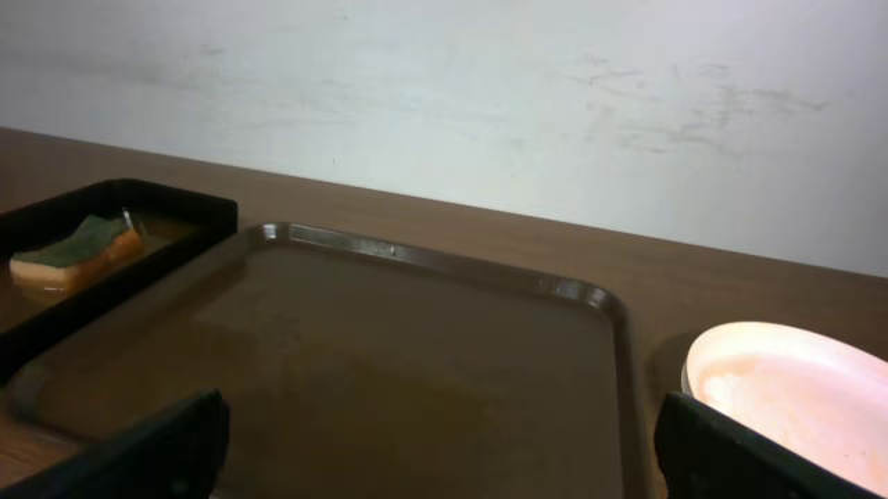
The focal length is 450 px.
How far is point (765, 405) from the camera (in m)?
0.33
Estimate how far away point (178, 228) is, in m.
0.52
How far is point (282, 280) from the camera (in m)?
0.44
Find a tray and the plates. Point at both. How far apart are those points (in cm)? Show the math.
Tray: at (416, 361), depth: about 35.5 cm
Plates: at (798, 388), depth: about 34.1 cm
Gap in the image plane: about 29.3 cm
Depth gap = 35.5 - 34.1 = 1.4 cm
Distance = sqrt(gap in the image plane^2 + depth gap^2) = sqrt(29.3^2 + 1.4^2) = 29.3 cm
